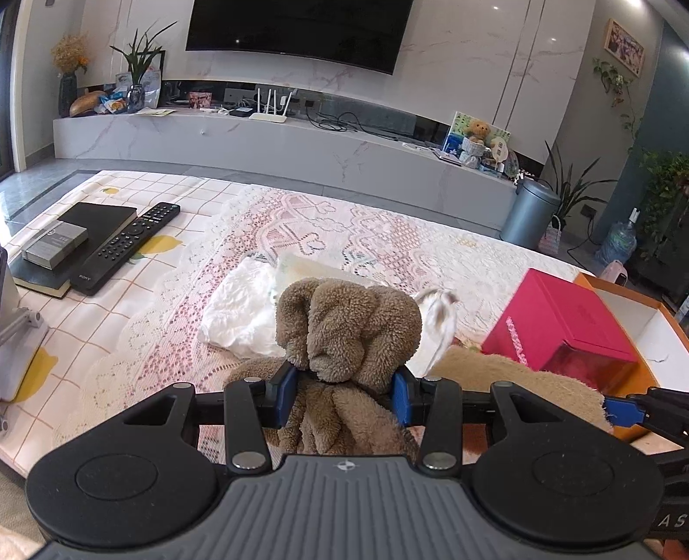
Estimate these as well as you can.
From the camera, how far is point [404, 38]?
about 1.40 m

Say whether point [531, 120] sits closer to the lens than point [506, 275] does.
no

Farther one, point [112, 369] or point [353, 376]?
point [112, 369]

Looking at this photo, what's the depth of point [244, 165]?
about 1.64 m

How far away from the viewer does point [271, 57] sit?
about 1.48 m

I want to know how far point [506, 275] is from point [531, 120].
about 1.72 m

